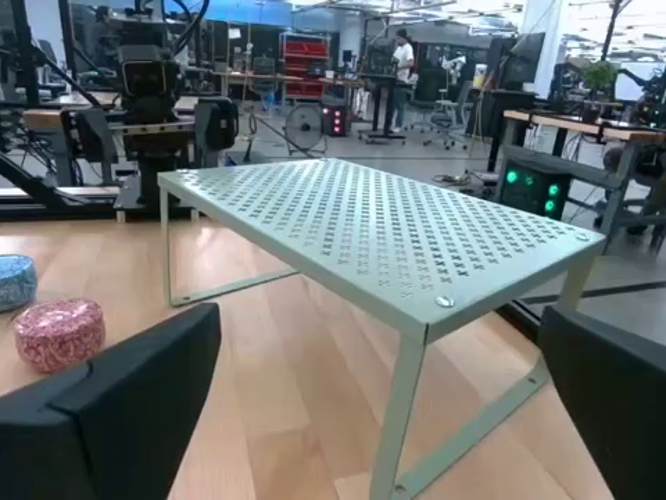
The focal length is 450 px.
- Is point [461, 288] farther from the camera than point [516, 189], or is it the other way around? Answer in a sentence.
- That's point [516, 189].
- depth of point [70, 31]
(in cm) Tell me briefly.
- Approximately 248.5 centimetres.
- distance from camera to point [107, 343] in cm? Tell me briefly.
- Looks like 40.0 centimetres.
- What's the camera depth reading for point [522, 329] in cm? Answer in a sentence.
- I'd estimate 46.7 centimetres.
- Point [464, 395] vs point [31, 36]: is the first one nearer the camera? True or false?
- True.
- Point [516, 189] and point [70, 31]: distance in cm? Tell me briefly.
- Around 316.9 centimetres.
